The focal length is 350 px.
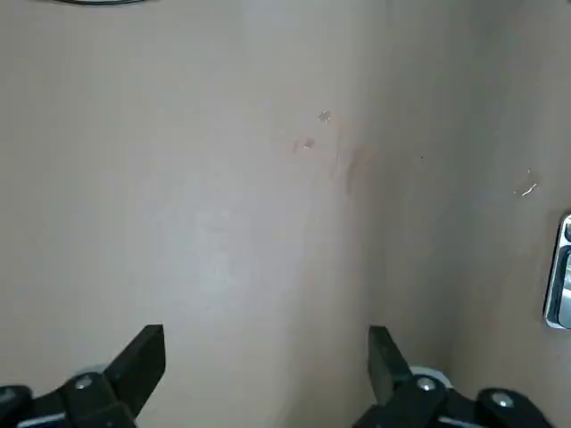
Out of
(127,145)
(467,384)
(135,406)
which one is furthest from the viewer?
(467,384)

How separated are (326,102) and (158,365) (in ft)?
1.700

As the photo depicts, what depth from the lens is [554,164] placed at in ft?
1.895

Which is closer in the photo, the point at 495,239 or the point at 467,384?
the point at 495,239

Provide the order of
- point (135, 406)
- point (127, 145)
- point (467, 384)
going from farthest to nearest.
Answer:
point (467, 384) → point (127, 145) → point (135, 406)

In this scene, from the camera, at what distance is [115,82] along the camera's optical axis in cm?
58.1

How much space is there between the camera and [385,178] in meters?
0.591

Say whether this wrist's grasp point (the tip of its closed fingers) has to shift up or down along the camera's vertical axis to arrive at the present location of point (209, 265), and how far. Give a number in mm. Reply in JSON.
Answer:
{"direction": "down", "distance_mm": 33}

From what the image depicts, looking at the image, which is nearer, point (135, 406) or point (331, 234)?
point (135, 406)

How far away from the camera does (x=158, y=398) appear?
2.184 ft

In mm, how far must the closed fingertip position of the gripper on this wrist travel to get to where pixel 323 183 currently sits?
459

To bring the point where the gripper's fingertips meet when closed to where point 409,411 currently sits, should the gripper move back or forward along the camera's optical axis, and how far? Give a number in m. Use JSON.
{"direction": "back", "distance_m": 0.072}

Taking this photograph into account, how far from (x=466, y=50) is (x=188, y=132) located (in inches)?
18.74

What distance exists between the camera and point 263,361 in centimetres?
64.7

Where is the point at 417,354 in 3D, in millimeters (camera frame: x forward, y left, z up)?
(634, -240, -250)

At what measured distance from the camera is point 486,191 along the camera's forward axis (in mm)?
588

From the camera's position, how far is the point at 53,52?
57.6 cm

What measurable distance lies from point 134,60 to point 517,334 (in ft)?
2.710

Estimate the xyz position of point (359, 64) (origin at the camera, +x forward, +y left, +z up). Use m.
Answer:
(0.565, -0.119, 0.253)

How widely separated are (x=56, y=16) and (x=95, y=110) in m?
0.158

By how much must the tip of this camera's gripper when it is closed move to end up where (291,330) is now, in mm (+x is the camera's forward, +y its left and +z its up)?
(480, -16, -154)

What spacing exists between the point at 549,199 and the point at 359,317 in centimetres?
38.4

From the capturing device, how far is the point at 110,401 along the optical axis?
3.57 inches

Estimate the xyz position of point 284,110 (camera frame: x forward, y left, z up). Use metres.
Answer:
(0.579, 0.005, 0.182)

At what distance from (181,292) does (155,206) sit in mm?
164

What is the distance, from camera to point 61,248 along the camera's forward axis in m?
0.626

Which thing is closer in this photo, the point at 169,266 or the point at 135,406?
the point at 135,406
